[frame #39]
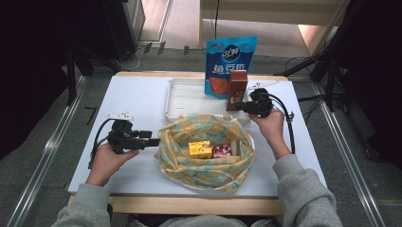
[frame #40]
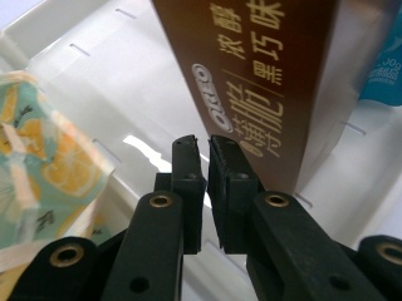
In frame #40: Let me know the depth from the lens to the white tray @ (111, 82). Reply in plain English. The white tray @ (111, 82) has a depth from the camera of 23.7 cm.
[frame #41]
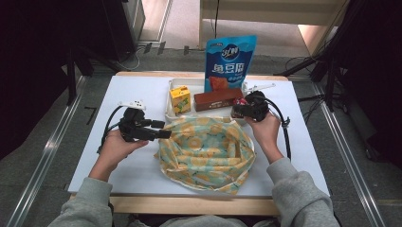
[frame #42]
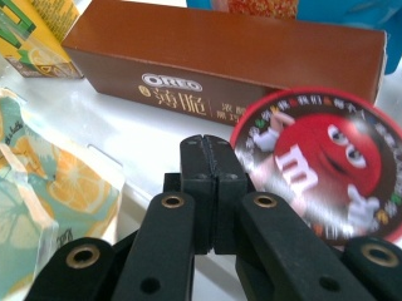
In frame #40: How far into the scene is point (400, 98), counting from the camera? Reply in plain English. Looking through the camera, point (400, 98) is about 17.7 cm away.
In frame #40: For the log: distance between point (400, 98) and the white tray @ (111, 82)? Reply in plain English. distance from point (400, 98) to the white tray @ (111, 82) is roughly 21.5 cm
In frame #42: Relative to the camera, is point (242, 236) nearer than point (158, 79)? Yes
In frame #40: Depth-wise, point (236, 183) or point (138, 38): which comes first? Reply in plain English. Between point (236, 183) and point (138, 38), the one more in the foreground is point (236, 183).
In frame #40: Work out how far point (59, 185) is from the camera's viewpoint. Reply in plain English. Along the camera's viewing axis, point (59, 185) is 14.9 cm out.
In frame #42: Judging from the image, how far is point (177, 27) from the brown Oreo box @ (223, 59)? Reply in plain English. Measured in 3D, the distance from point (177, 27) to the brown Oreo box @ (223, 59) is 4.1 cm.
